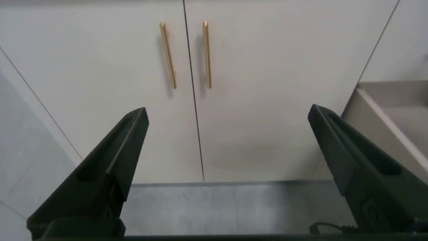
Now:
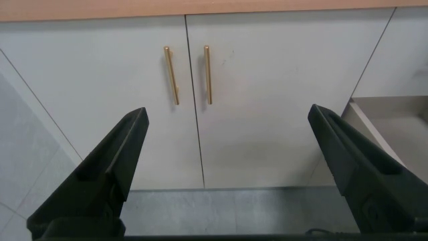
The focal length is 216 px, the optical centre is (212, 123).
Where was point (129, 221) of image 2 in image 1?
[126, 216]
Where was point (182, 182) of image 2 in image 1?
[181, 175]
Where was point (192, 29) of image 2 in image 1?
[190, 2]
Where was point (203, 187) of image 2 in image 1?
[202, 181]
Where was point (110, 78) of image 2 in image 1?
[104, 60]
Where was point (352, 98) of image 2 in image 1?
[359, 84]
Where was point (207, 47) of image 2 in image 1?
[206, 24]
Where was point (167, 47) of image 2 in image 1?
[163, 24]
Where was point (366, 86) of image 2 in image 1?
[375, 69]
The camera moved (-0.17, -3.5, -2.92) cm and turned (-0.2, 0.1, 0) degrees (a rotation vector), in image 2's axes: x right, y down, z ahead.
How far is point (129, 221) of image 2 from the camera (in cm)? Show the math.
Same point in image 1: (126, 216)
Lens distortion: small
With the camera's turn undone = (126, 216) rotated by (0.2, -0.1, 0) degrees = (126, 215)
Shift in y = 215 - 221 = -6 px, too small to triangulate
Depth by eye ≈ 83.8 cm
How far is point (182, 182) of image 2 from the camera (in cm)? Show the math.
Same point in image 1: (181, 175)
Lens distortion: small
With the camera's turn undone = (181, 175) rotated by (0.2, -0.1, 0) degrees = (181, 174)
Shift in y = 174 - 182 = -8 px, too small to triangulate
Depth by eye ≈ 79.1 cm
